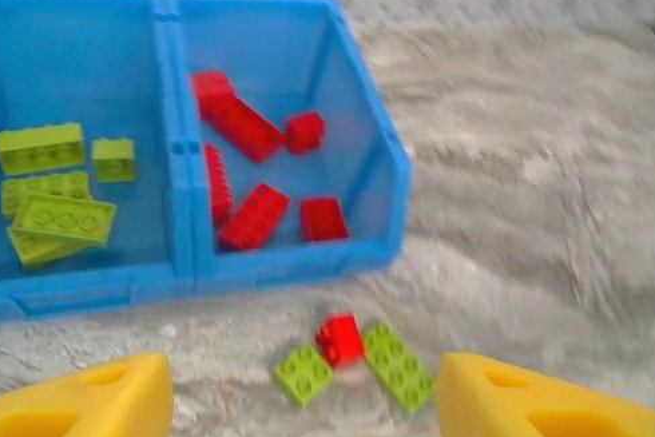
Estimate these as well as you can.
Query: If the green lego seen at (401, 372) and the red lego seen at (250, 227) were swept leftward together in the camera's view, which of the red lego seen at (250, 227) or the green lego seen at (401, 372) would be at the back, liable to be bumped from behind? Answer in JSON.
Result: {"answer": "the green lego"}
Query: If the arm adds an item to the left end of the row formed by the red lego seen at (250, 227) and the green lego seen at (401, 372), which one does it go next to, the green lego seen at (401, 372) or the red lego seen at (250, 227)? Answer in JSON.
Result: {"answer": "the red lego"}
